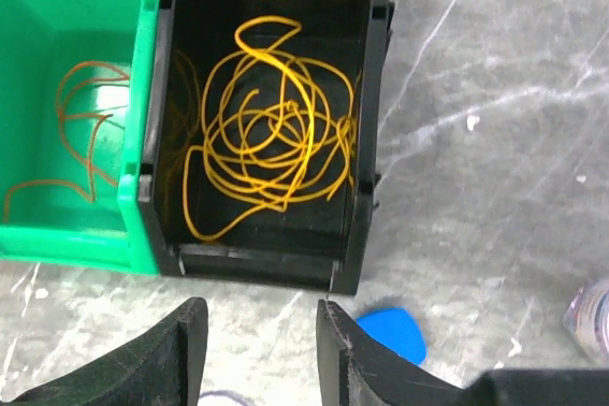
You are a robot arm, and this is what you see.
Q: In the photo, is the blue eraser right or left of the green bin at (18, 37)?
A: right
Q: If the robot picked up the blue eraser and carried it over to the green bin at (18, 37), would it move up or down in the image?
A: up
